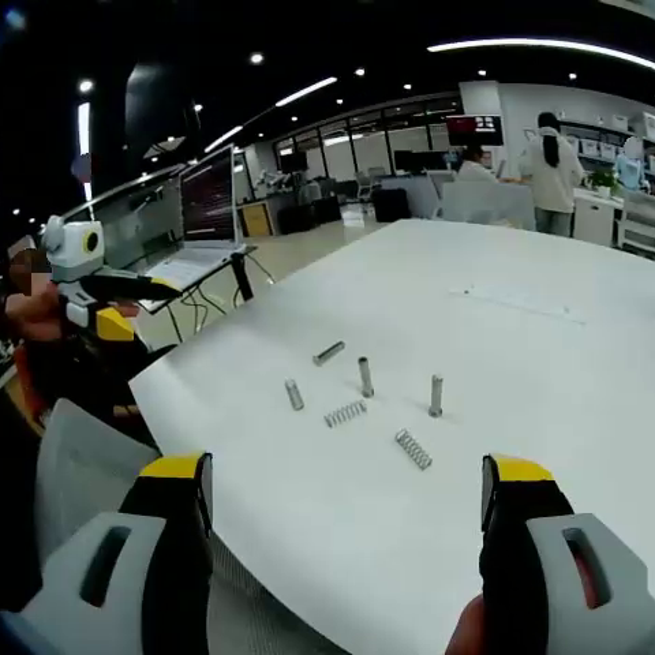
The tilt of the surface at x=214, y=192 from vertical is 11°.
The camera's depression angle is 31°.
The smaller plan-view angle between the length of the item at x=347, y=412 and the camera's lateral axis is 22°.
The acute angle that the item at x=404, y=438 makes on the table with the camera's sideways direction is 64°.
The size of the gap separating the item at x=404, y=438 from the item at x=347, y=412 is 0.063 metres.
